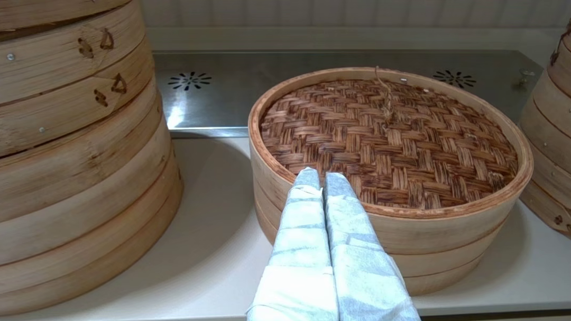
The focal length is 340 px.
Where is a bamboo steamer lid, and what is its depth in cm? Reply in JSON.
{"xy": [430, 152], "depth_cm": 33.1}
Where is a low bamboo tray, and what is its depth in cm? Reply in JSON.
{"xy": [436, 238], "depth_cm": 28.1}
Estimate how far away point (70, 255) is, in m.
0.30
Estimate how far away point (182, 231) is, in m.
0.40
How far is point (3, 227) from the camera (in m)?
0.25
